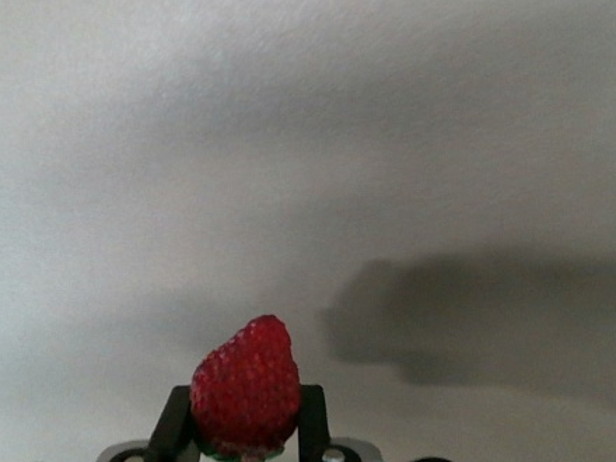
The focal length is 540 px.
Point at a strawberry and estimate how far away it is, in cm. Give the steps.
Pixel: (244, 391)
Endpoints: (232, 337), (261, 461)
Apparent size = √((261 − 232)² + (461 − 337)²) = 127 px
Real size ≈ 3.3 cm
Depth = focal length × real size ÷ apparent size = 540 × 3.3 ÷ 127 = 14.0 cm
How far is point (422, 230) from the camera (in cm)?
15.4
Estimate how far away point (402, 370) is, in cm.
17.8
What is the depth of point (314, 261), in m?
0.176
